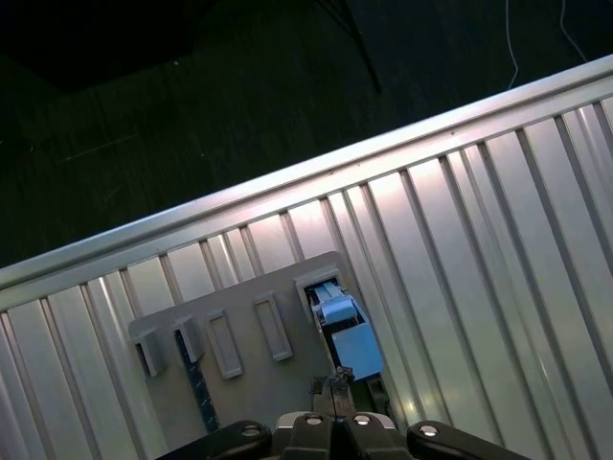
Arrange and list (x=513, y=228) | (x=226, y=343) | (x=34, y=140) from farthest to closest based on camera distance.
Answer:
(x=34, y=140) → (x=513, y=228) → (x=226, y=343)

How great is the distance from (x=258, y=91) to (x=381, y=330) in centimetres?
101.0

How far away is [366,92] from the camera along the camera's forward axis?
3.900ft

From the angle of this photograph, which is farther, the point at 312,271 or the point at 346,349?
the point at 312,271

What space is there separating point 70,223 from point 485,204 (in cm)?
120.1

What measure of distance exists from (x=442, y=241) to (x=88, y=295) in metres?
0.335

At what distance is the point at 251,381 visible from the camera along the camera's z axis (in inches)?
13.40

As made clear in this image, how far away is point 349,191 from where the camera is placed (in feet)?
1.170

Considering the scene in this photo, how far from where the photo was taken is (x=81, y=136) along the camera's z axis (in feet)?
3.819

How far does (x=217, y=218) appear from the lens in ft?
1.162

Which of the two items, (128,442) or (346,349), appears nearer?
(346,349)

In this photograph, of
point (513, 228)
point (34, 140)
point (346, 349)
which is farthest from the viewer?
point (34, 140)

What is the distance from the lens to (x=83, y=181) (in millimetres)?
1162

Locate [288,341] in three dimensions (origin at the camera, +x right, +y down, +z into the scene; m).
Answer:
(-0.015, 0.095, 0.341)

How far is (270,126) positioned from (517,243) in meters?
0.942

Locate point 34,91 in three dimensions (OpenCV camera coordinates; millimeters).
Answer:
(-836, -445, 1160)

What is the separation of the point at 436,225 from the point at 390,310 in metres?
0.091

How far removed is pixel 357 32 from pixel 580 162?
0.905 m

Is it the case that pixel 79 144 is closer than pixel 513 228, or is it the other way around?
pixel 513 228

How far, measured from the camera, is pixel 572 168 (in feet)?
1.179

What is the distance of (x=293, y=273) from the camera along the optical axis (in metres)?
0.346

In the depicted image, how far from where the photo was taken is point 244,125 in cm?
117.6

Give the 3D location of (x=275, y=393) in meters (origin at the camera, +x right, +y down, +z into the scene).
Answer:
(-0.027, 0.142, 0.341)
